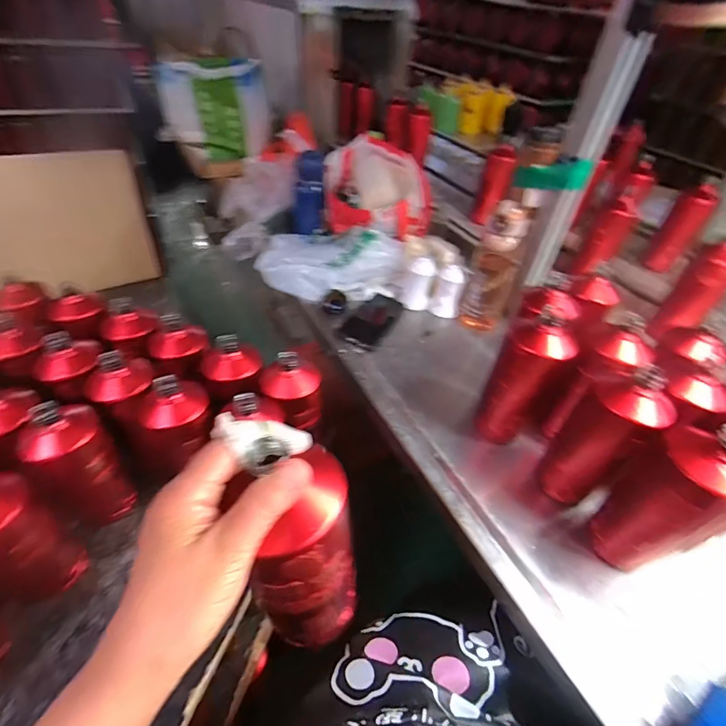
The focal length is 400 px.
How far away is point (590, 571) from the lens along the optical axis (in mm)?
485

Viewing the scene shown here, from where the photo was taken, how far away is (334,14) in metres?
1.241

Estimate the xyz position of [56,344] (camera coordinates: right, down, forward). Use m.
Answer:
(-0.445, -0.027, 0.586)

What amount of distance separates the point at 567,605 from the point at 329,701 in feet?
0.914

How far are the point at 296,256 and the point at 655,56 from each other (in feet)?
6.799

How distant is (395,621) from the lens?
0.506 meters

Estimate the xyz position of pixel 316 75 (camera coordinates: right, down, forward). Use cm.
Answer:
(-15.4, -95.1, 133.9)

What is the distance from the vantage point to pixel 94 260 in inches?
78.34

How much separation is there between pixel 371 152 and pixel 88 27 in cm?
166.1

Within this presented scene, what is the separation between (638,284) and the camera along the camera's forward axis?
3.073 feet

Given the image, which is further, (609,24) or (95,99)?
(95,99)

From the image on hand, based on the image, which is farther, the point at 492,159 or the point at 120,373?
the point at 492,159

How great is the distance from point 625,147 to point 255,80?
1.287 metres

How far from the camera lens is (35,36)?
5.214 feet

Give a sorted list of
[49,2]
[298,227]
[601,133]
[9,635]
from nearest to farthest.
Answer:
[9,635] → [601,133] → [298,227] → [49,2]

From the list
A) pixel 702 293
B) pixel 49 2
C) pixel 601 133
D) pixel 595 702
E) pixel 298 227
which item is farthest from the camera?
pixel 49 2

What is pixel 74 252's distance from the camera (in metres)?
1.960

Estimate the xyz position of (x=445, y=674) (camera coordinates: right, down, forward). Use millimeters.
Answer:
(90, 339, 441)

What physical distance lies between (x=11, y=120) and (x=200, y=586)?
2.410 metres

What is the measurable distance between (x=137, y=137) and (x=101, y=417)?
2.446m

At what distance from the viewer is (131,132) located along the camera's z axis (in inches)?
88.47

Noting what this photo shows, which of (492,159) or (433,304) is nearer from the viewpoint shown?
(433,304)

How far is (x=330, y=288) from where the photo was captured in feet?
2.749
